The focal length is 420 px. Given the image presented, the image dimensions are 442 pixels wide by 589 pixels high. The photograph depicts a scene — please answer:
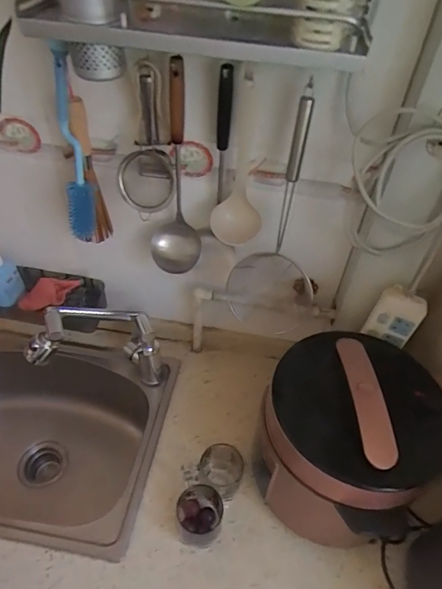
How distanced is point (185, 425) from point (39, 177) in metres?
0.55

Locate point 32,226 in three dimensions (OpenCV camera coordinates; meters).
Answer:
(-0.371, -0.134, 0.834)

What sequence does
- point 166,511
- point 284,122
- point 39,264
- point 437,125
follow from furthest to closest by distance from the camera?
point 39,264 > point 166,511 > point 284,122 > point 437,125

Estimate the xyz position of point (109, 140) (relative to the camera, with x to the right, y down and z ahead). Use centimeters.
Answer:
(-18.3, -25.2, 69.3)

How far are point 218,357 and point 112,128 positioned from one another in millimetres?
526

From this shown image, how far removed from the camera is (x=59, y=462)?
1.00 meters

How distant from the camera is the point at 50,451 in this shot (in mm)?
1003

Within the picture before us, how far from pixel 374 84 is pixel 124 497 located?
0.76m

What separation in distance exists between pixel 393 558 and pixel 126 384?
2.002 ft

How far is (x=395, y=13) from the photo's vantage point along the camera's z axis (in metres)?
0.51

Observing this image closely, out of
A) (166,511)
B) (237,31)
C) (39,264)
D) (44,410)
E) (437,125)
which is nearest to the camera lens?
(237,31)

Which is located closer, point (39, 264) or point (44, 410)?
point (39, 264)

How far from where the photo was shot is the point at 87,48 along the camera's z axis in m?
0.50

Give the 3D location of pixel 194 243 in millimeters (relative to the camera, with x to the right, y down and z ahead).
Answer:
(-47, -91, 761)

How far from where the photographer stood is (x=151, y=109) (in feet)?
2.02

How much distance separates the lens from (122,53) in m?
0.51

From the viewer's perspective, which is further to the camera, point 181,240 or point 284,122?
point 181,240

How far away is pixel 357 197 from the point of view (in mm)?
688

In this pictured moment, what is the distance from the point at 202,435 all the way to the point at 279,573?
0.27m

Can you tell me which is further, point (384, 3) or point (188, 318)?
point (188, 318)

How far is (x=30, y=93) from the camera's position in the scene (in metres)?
0.65

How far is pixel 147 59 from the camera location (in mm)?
534
